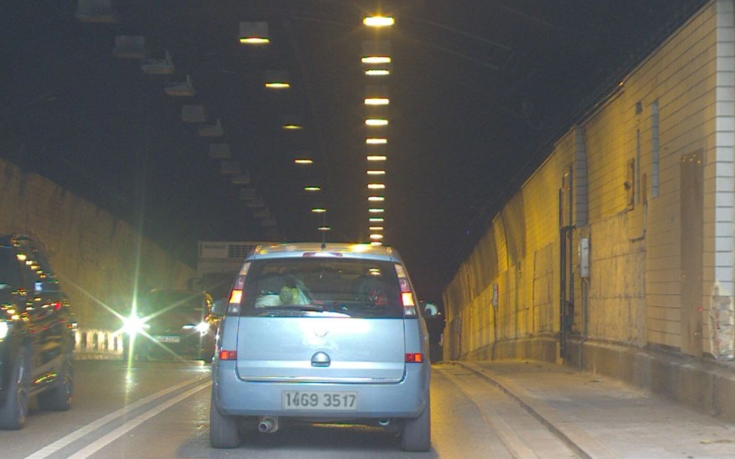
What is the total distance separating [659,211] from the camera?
26.3 meters

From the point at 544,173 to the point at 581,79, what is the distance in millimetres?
13867

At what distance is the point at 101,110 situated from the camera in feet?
143

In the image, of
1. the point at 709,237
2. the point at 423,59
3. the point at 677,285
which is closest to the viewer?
the point at 709,237

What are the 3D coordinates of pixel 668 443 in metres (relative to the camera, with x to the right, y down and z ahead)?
(2.32, 1.64, 17.75)

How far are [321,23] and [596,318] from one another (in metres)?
6.36

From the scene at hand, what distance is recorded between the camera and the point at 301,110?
51.2 meters

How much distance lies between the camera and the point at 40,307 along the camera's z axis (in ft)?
64.3

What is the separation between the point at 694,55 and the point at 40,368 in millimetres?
7819

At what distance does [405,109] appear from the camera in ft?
155

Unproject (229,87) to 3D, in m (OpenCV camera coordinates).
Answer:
(-2.75, -2.82, 46.14)

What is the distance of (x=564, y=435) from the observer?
19.5 m

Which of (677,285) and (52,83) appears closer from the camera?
(677,285)

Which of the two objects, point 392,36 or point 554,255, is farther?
point 554,255

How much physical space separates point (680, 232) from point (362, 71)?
19.5 m

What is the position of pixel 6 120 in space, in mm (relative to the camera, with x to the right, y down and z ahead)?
(-6170, -1841, 39369)

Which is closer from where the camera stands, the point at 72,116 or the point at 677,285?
the point at 677,285

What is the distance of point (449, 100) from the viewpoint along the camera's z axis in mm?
44277

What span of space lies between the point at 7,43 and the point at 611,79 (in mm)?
8586

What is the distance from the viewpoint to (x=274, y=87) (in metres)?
46.5

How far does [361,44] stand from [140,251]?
24.5 m

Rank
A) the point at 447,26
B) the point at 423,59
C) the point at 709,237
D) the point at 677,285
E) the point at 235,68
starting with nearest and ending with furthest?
1. the point at 709,237
2. the point at 677,285
3. the point at 447,26
4. the point at 423,59
5. the point at 235,68

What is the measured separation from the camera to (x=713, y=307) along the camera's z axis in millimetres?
21657
